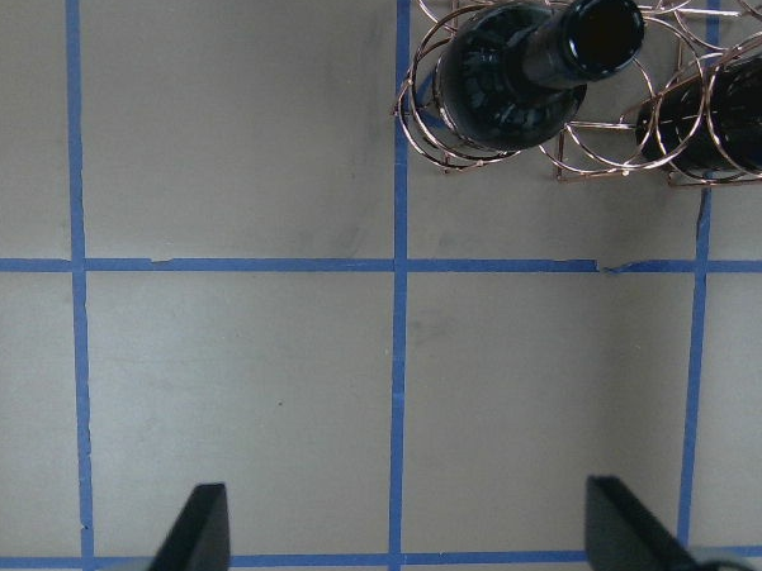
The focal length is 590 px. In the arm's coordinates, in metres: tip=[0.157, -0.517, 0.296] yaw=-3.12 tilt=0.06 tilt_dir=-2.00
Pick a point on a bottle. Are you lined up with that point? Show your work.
Bottle: pixel (512, 74)
Where the gripper would land: (365, 337)
Offset right in the picture ≈ 0.057 m
Offset up in the picture ≈ 0.140 m
Picture right, in the arm's axes = (cos(yaw), sin(yaw)) = (cos(-3.12), sin(-3.12)) = (-1.000, -0.022)
Picture up, in the arm's axes = (-sin(yaw), cos(yaw)) = (0.022, -1.000)
Move = offset right · picture right + offset up · picture up = 0.057 · (-1.000, -0.022) + 0.140 · (0.022, -1.000) = (-0.054, -0.141) m
New position = tip + move = (0.157, -0.517) + (-0.054, -0.141) = (0.103, -0.658) m
Length of the move = √((-0.054)² + (-0.141)²) = 0.151 m
Lined up (within 0.02 m)? 0.151 ≥ 0.02, so no
